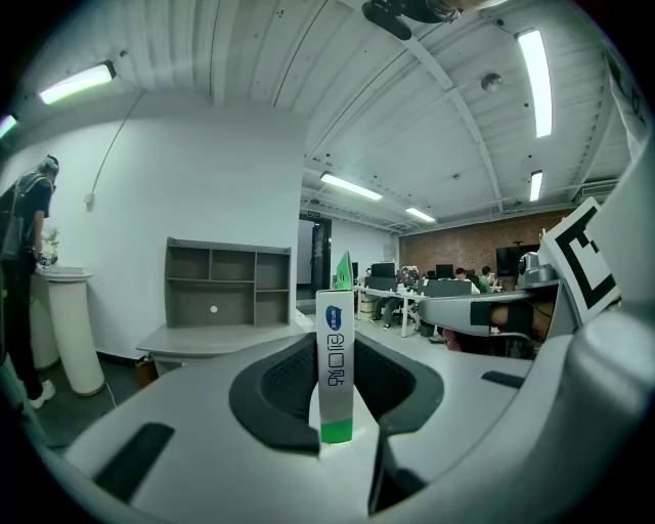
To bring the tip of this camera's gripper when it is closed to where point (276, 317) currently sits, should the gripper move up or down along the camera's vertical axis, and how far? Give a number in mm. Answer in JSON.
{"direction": "down", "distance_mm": 435}

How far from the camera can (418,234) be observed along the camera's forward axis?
507.0 cm

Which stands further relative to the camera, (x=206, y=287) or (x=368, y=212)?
(x=368, y=212)

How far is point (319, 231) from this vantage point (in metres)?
4.768

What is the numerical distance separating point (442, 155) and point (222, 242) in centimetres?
298.4

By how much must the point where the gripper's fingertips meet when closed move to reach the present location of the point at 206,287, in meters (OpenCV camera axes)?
(-0.876, 0.155, 0.822)

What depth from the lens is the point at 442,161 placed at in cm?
188.7

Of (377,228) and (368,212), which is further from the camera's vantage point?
(377,228)

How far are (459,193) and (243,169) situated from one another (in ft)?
13.312

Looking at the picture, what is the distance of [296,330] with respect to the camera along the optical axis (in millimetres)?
1031

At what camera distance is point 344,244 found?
15.656ft

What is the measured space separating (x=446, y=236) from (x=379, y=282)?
132.04 inches

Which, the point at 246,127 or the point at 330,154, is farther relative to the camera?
the point at 330,154

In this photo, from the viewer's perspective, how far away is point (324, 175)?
6.435 feet

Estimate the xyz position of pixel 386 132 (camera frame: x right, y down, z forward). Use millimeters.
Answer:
(735, -1575, 1554)

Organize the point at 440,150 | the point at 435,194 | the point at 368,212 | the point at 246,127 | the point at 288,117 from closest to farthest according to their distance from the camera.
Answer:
1. the point at 246,127
2. the point at 288,117
3. the point at 440,150
4. the point at 435,194
5. the point at 368,212

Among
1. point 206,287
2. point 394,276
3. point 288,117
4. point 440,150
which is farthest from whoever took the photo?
point 394,276

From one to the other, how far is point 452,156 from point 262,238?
9.373 feet

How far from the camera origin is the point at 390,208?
3.937 m

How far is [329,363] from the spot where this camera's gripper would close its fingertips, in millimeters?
28

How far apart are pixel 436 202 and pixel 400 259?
2.690 meters

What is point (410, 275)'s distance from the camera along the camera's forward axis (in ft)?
8.616

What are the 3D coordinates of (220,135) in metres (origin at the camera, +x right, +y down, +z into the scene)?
(-0.911, -1.045, 0.950)

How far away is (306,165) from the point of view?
6.983 ft

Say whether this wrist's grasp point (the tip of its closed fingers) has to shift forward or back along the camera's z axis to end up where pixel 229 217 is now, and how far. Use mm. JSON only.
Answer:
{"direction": "forward", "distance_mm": 918}

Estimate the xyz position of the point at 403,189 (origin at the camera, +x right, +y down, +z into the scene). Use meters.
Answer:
(1.636, -1.470, 2.974)

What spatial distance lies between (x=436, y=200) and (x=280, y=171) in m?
3.705
